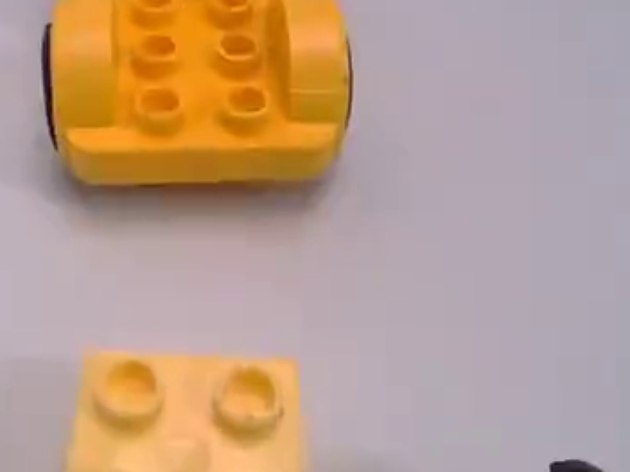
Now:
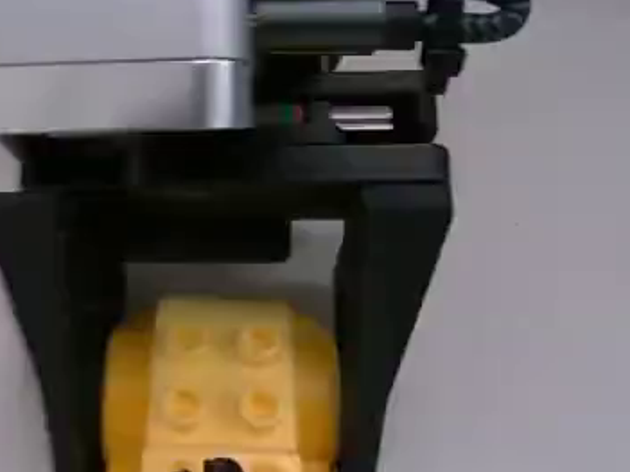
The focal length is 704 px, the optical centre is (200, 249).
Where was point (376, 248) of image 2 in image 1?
moved
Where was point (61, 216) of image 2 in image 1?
moved
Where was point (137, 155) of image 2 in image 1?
out of view
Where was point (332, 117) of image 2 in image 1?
out of view
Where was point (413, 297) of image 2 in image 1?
moved
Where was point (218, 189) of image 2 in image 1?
out of view
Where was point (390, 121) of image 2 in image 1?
out of view
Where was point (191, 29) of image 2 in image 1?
out of view
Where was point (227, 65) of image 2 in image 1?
out of view
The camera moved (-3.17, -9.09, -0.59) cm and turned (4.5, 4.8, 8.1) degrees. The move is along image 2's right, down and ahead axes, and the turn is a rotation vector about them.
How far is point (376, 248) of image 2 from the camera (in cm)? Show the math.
In image 1: it moved, so can't triangulate
Estimated depth ≈ 14.7 cm
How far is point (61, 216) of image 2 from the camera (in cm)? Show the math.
In image 1: it moved, so can't triangulate
Estimated depth ≈ 15.5 cm
